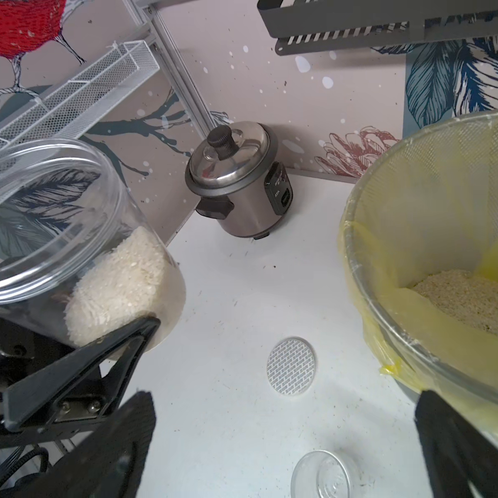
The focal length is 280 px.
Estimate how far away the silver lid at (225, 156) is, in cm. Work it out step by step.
Actual span ~ 16.7 cm
Edge pixels: (192, 177), (266, 132)
Apparent span = sqrt((266 - 192)**2 + (177 - 132)**2) = 87 px
Depth = focal length * actual span / apparent span = 280 * 16.7 / 87 = 53.7 cm
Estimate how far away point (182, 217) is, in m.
0.857
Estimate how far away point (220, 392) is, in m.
0.493
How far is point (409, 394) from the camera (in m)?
0.408
